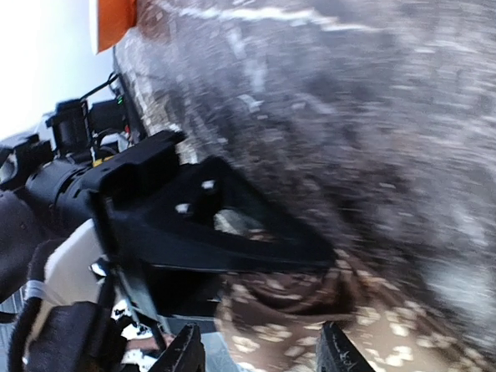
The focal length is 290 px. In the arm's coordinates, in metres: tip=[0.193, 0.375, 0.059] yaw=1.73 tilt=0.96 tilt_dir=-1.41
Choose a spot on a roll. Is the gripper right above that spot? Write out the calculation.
Roll: at (259, 366)
Where the gripper would land: (337, 289)
Gap right in the picture ≈ -0.004 m
Gap up in the picture ≈ -0.030 m
Picture right, in the arm's axes = (cos(yaw), sin(yaw)) = (cos(1.73), sin(1.73)) = (-0.159, 0.987)
Picture up, in the arm's axes = (-sin(yaw), cos(yaw)) = (-0.987, -0.159)
Move = gap right × picture right + gap up × picture up = -0.004 × (-0.159, 0.987) + (-0.030) × (-0.987, -0.159) = (0.030, 0.001) m
Target = tip + move = (0.193, 0.375) + (0.030, 0.001) = (0.223, 0.376) m
Distance to move = √(0.030² + 0.001²) = 0.030 m
Lined up (within 0.02 m)? 0.030 ≥ 0.02, so no
